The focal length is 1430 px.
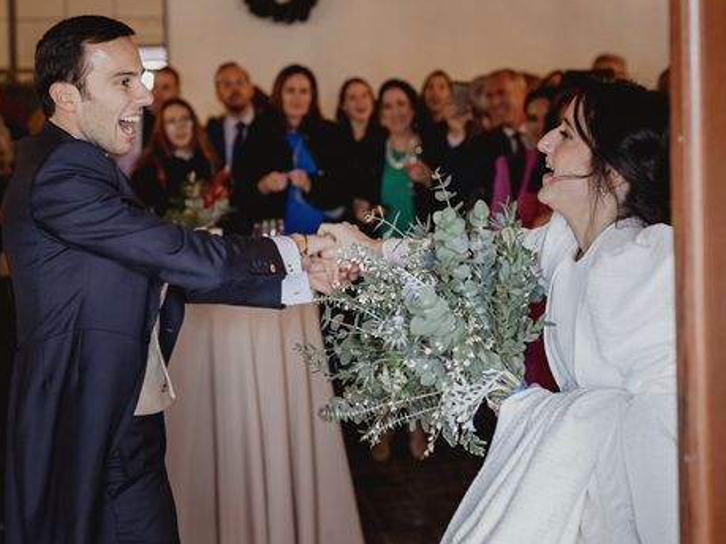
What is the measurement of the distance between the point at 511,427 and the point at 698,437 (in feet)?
3.22

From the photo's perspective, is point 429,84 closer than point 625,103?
No

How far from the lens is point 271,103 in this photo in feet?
23.5

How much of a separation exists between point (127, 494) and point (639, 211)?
1169 mm

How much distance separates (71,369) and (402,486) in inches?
145

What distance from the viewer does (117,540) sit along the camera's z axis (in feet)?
9.46

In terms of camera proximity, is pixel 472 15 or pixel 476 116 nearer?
pixel 476 116

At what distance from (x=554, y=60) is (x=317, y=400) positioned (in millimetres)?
6736

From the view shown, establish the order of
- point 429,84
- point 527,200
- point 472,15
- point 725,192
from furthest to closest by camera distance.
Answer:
1. point 472,15
2. point 429,84
3. point 527,200
4. point 725,192

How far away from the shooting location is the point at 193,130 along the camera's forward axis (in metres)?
6.63

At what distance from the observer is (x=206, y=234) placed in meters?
3.00

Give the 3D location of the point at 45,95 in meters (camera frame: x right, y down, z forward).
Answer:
(-0.67, -0.37, 3.02)

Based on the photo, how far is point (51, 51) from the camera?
298 centimetres

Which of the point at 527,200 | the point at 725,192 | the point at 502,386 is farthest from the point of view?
the point at 527,200

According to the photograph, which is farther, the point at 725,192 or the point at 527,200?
the point at 527,200

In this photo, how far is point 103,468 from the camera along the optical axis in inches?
113

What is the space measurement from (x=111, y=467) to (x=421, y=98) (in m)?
5.62

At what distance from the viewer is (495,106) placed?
276 inches

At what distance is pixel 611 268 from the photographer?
2402 millimetres

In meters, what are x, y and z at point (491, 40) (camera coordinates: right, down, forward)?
(0.93, -1.68, 10.40)

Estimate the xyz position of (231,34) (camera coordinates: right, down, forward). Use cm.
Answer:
(-94, -170, 1025)

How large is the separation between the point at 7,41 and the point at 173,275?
785 cm

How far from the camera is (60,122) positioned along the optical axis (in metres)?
2.98
